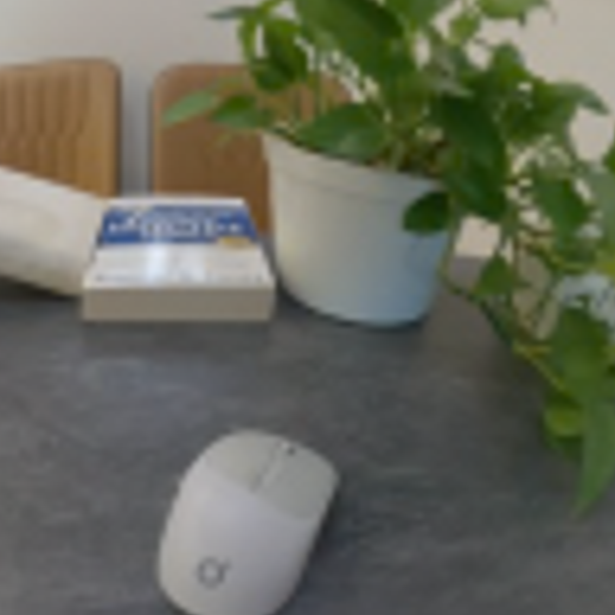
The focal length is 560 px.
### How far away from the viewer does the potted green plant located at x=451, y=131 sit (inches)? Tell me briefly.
Roughly 12 inches from the viewpoint.

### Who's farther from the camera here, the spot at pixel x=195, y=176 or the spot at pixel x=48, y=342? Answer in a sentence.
That's the spot at pixel x=195, y=176.

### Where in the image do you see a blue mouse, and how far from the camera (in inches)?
This image doesn't seem to have a blue mouse in it.

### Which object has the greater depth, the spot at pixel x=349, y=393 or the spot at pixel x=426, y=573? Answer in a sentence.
The spot at pixel x=349, y=393, it's more distant.

